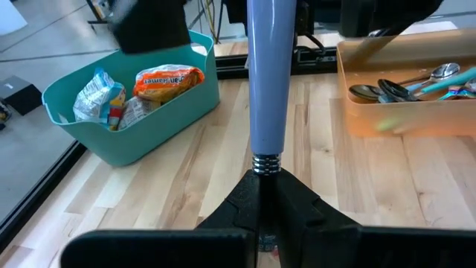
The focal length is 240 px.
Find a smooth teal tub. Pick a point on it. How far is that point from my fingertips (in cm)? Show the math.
Where the fingertips would meet: at (262, 178), depth ≈ 11.0 cm
Smooth teal tub: at (123, 145), depth ≈ 36.9 cm
Ahead = object depth - fingertip depth = 36.9 - 11.0 = 25.9 cm
Right of the fingertips ≈ -19.0 cm
Down from the fingertips ≈ -0.5 cm
Distance = √(ahead² + right² + down²) = √(25.9² + (-19.0)² + (-0.5)²) = 32.1 cm
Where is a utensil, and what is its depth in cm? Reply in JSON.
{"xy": [447, 70], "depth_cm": 39.6}
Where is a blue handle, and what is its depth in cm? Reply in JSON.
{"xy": [462, 78], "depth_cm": 37.5}
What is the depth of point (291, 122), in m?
0.41
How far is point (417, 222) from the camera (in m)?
0.26
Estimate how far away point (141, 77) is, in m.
0.37
